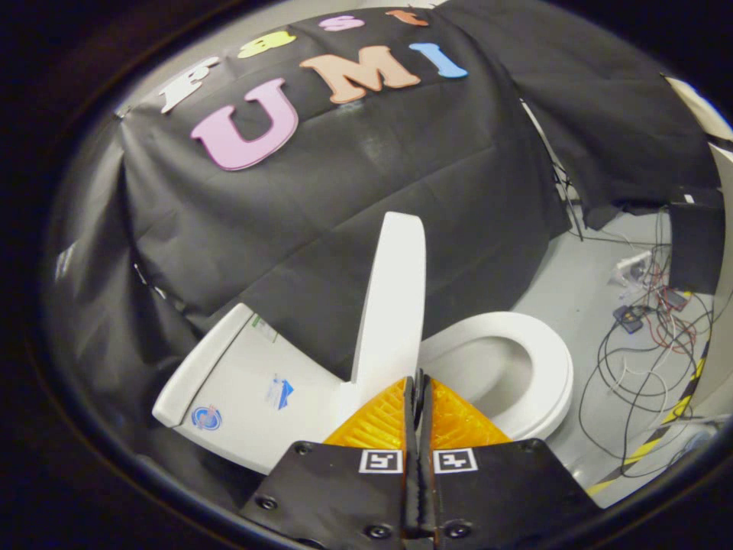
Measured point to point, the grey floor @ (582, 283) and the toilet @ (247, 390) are 45.6 in apart.
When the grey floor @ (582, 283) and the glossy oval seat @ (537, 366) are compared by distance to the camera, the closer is the glossy oval seat.
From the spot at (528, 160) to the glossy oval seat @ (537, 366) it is 37.0 in.
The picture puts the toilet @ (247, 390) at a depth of 13.2 in.
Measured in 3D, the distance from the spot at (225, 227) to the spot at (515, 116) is 45.3 in.
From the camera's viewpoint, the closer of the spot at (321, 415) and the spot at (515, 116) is the spot at (321, 415).
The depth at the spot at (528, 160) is 30.0 in.
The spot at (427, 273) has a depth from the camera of 30.5 in.
